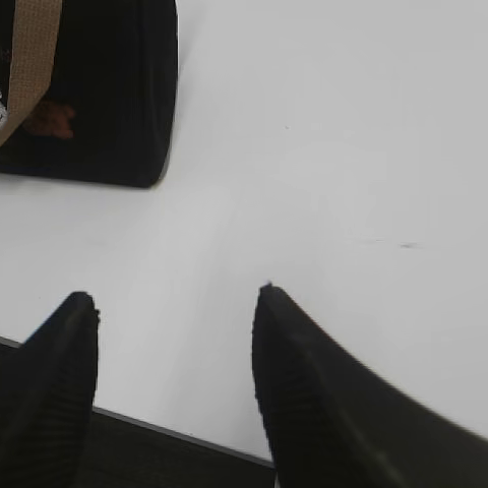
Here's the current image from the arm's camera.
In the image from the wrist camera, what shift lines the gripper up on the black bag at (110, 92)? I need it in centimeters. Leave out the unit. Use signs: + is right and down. (-4.2, -1.5)
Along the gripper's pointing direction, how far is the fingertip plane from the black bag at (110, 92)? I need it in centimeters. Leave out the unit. 25.1
